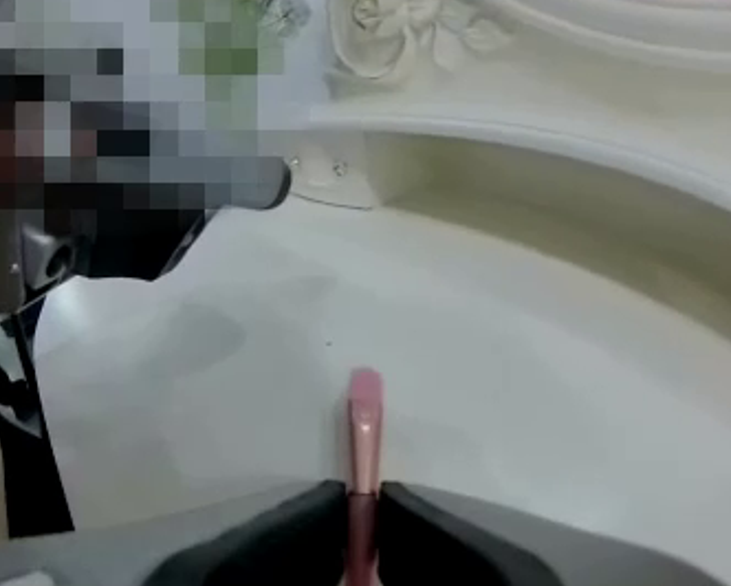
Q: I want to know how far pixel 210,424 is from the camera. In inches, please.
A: 6.0 inches.
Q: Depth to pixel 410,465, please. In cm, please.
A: 12.6 centimetres.
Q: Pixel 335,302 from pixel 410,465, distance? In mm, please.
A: 116 millimetres.
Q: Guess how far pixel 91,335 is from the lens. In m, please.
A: 0.223 metres.
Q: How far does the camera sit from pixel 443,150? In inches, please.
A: 12.0 inches.
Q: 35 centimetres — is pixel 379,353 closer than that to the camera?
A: Yes.
